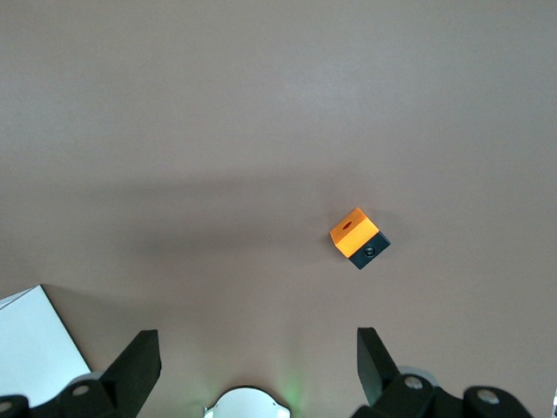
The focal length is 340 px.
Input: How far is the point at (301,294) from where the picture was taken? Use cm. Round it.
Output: 68 centimeters.
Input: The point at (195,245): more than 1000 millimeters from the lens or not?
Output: No.
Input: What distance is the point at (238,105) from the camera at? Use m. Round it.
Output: 0.59 meters.
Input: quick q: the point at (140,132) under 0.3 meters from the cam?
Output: No.
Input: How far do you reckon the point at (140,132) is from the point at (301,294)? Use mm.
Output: 432 millimeters.
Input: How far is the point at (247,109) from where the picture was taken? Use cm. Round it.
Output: 59 centimeters.
